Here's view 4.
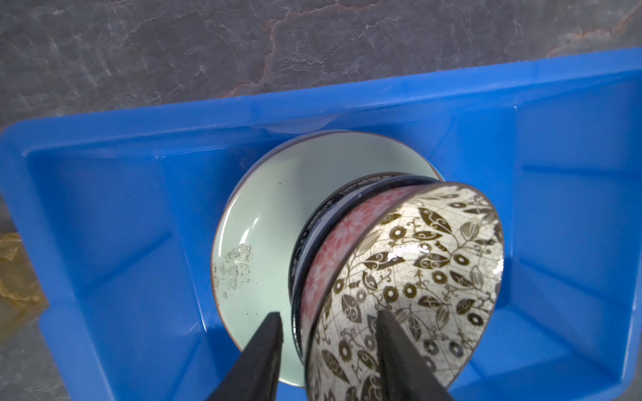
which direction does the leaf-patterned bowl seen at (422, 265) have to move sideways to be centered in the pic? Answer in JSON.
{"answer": "left"}

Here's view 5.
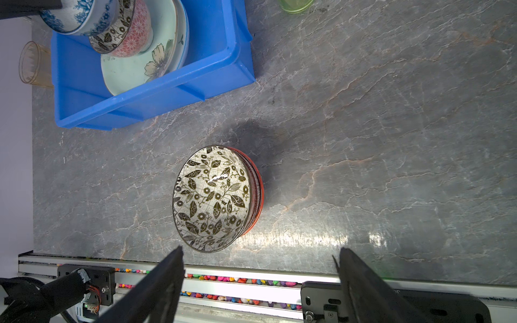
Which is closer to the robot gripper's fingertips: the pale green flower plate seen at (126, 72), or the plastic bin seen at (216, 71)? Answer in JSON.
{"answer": "plastic bin"}

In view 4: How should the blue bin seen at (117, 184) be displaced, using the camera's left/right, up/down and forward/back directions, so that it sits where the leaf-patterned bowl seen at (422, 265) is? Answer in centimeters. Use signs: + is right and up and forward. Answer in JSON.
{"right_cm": 19.2, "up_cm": -5.0, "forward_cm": 1.3}

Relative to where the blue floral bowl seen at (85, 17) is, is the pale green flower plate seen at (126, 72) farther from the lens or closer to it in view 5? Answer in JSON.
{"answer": "farther"}

